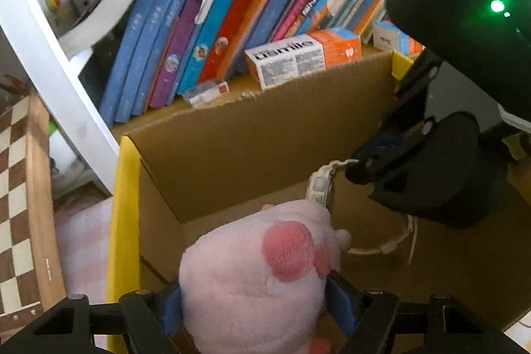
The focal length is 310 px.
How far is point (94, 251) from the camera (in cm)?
30.8
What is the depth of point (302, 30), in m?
0.37
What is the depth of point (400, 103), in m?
0.17
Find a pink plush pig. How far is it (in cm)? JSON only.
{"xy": [259, 284], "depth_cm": 10.7}
